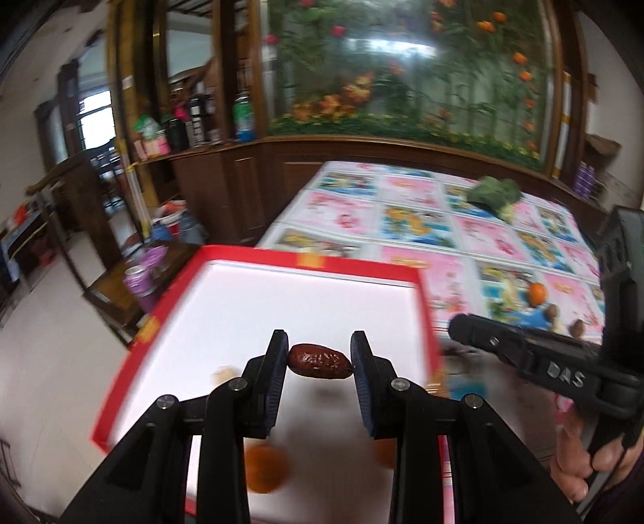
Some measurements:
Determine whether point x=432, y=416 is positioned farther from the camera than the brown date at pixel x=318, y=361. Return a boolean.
false
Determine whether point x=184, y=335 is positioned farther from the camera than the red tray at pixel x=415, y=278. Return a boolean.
false
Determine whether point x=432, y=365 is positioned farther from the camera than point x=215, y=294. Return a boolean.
false
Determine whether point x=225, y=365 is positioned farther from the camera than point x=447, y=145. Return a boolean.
false
